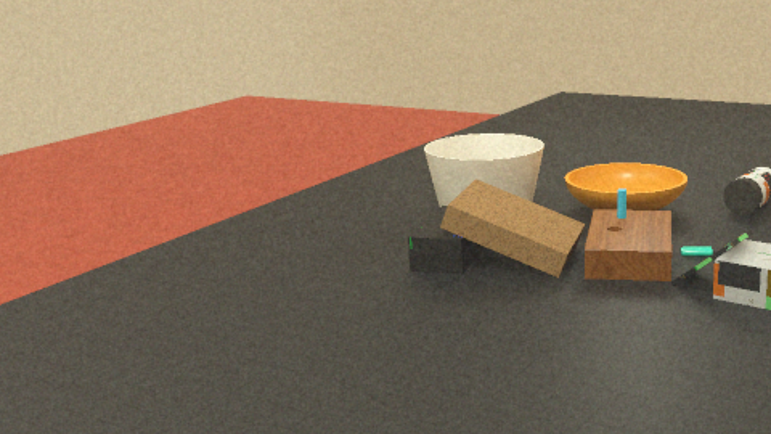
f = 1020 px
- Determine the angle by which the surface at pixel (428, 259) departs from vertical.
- 0°.
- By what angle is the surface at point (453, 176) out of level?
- 78°.
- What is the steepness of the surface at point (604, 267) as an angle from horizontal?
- 90°.
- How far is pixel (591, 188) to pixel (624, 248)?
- 276 mm.
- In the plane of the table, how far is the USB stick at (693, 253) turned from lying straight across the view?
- 10°.
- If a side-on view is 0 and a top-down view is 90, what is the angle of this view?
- 16°.
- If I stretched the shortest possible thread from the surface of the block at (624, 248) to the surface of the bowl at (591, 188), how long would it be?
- 27 mm.
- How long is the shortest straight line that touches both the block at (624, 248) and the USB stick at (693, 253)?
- 10 mm.
